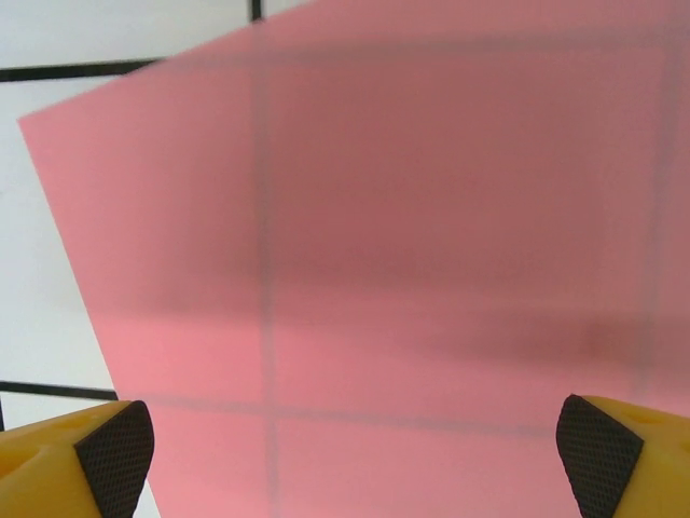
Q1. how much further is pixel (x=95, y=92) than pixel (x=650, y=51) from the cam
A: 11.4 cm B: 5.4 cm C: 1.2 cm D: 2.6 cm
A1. D

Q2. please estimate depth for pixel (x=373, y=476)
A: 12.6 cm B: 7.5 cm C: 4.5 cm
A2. A

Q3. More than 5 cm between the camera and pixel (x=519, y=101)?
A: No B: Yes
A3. B

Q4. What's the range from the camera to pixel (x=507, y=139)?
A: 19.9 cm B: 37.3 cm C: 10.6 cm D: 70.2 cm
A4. C

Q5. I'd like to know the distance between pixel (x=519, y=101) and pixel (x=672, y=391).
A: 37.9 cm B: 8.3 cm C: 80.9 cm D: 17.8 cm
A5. B

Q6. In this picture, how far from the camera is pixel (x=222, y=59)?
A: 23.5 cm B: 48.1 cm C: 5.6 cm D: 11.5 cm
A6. D

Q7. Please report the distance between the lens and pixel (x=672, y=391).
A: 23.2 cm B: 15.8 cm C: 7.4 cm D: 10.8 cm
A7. D

